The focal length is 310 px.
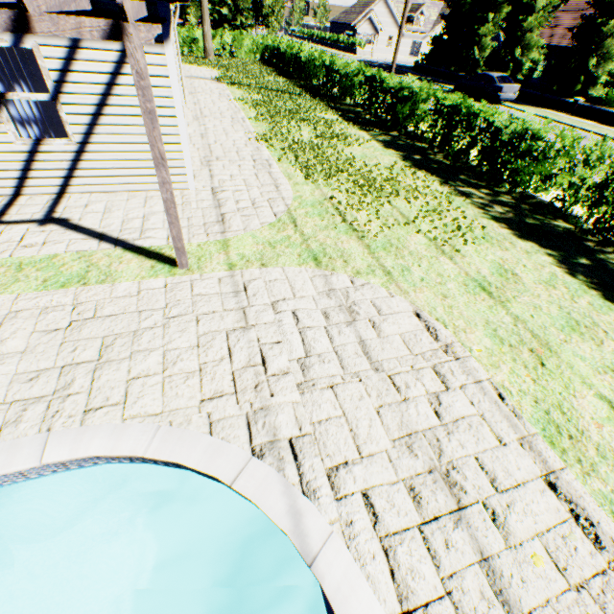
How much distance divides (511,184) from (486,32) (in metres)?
28.9

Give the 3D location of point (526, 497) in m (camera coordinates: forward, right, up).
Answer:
(2.99, 2.14, -1.86)

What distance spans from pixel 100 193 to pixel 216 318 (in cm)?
495

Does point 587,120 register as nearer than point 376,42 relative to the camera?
Yes

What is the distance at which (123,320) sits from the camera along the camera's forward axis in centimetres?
419

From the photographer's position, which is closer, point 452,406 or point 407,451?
point 407,451

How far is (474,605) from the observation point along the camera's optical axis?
7.83 ft

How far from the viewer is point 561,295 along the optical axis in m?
5.52

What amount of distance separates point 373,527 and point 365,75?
701 inches

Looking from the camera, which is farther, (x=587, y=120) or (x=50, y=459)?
(x=587, y=120)

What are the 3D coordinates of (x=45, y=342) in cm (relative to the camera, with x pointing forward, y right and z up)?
(383, -326, -44)

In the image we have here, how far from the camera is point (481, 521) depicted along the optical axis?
2.81 meters

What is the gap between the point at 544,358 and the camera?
14.3ft

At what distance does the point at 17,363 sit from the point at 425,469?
15.4ft

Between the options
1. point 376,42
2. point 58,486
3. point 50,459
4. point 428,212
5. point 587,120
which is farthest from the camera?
point 376,42

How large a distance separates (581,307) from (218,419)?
20.3ft

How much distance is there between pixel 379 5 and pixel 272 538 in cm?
7101

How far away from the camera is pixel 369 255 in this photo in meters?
5.95

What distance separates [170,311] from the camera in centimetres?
439

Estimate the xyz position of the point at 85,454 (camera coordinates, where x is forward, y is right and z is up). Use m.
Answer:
(2.90, -2.09, -1.39)

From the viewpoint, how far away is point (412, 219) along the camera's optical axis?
727 centimetres

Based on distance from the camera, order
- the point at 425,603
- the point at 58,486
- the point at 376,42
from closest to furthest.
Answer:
the point at 425,603 < the point at 58,486 < the point at 376,42

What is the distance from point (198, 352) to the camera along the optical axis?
3.91 metres
